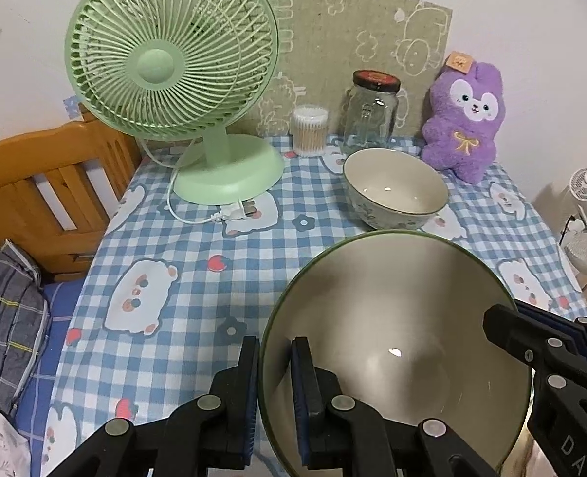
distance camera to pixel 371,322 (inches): 5.7
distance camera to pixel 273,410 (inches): 3.8
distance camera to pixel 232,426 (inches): 2.6
